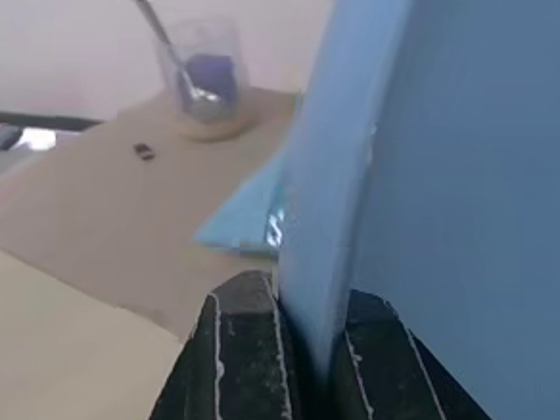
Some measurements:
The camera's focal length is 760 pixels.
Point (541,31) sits 14.0 cm from the camera.
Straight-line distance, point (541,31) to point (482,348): 5.9 cm.
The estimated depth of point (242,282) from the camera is 8.3 cm.
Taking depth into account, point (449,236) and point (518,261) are 2.9 cm apart.
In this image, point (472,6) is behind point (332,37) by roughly 4.3 cm.
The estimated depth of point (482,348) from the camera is 14.3 cm.
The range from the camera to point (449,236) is 12.7 cm.
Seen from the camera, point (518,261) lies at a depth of 14.9 cm.
